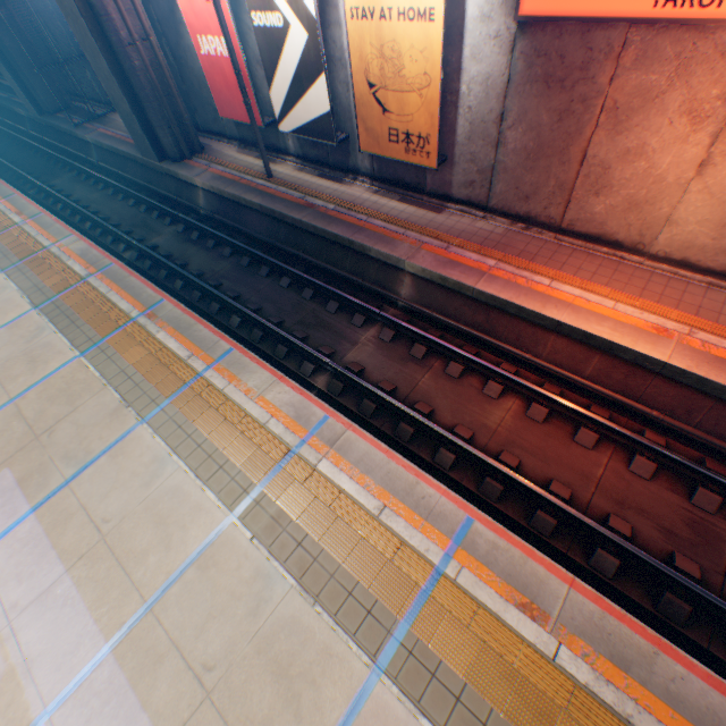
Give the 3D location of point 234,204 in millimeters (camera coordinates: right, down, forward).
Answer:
(-4805, -5906, 13547)

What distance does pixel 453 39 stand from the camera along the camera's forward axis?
7.99 meters

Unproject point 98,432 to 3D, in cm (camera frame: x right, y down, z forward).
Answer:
(-532, 140, 729)

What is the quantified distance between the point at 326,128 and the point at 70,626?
12786mm

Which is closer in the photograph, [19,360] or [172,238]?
[19,360]

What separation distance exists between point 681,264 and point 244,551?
1056 cm

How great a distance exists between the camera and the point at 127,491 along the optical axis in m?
6.44

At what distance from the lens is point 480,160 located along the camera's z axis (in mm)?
9383

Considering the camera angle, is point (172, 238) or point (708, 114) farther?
point (172, 238)

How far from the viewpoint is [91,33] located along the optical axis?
1210 cm

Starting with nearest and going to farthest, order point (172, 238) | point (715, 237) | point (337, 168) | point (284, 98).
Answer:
point (715, 237) < point (284, 98) < point (337, 168) < point (172, 238)

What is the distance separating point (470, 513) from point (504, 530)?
0.52m

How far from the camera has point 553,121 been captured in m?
7.84

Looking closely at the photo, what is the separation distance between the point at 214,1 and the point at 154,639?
14.2 m

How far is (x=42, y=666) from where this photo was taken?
501cm

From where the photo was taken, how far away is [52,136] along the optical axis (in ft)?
72.2

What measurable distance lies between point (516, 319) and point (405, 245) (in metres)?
3.60

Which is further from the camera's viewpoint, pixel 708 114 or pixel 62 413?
pixel 62 413

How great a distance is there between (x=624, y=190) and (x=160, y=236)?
14973mm

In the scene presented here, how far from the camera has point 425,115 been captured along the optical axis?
8.81 meters

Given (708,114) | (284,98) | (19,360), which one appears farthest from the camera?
(284,98)

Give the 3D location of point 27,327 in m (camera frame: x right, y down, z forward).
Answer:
(-8.86, -0.94, 9.59)

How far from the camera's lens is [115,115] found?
20.3 metres
